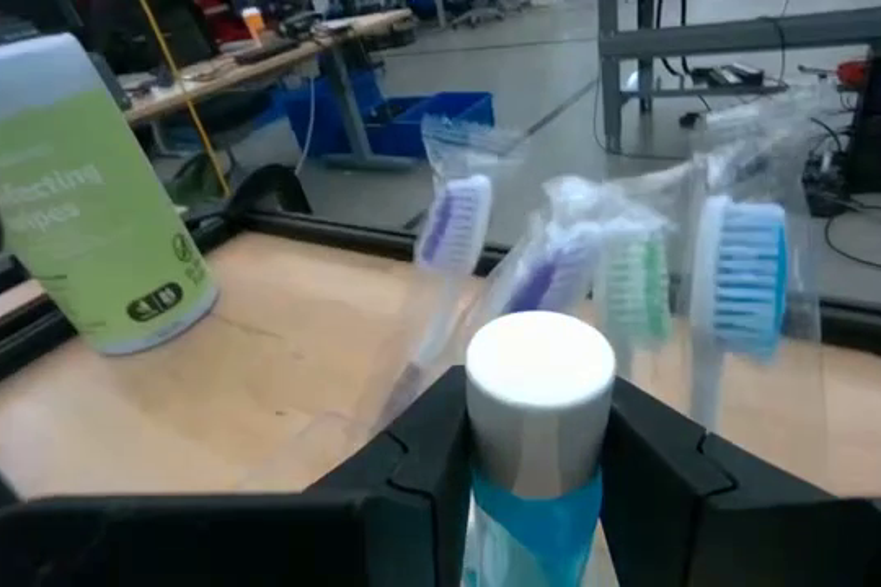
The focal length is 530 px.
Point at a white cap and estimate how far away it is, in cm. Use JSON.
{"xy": [542, 364], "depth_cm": 8.2}
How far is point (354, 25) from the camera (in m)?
2.582
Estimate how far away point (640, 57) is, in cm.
234.3
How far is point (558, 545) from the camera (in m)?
0.089
